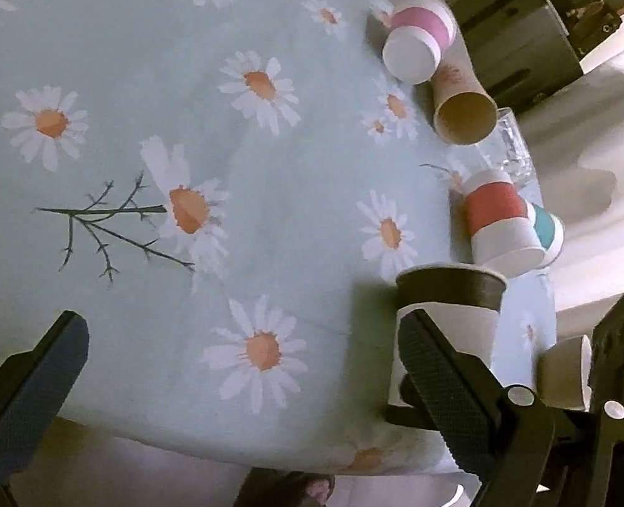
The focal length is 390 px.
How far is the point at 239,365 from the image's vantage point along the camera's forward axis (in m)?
0.169

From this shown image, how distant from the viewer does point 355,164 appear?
0.860ft

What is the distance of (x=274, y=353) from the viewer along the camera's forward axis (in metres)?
0.183

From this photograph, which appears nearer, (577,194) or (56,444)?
(56,444)

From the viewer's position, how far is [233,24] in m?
0.220

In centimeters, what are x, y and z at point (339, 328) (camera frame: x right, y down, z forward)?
(1.6, 4.2, 21.5)

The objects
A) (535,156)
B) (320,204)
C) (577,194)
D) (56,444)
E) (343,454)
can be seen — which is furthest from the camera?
(535,156)

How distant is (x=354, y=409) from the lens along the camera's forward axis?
209 mm

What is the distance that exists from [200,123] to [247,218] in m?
0.055

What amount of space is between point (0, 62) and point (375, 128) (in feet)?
0.857

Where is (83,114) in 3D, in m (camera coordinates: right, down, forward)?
(-0.100, -0.061, 0.142)

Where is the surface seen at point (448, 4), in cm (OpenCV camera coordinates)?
(52.2, -84.4, 110.2)

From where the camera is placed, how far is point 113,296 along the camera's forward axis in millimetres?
138

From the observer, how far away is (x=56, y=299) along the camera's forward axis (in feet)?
0.400

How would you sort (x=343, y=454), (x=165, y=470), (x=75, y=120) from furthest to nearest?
(x=165, y=470), (x=343, y=454), (x=75, y=120)

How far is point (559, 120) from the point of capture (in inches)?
39.03

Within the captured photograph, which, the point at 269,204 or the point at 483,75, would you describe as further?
the point at 483,75

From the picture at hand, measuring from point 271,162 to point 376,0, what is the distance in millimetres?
326

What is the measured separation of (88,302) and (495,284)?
0.200m

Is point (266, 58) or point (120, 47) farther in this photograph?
point (266, 58)

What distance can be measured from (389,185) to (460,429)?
22.4cm

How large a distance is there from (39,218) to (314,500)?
0.614 m

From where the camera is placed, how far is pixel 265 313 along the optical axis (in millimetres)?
185
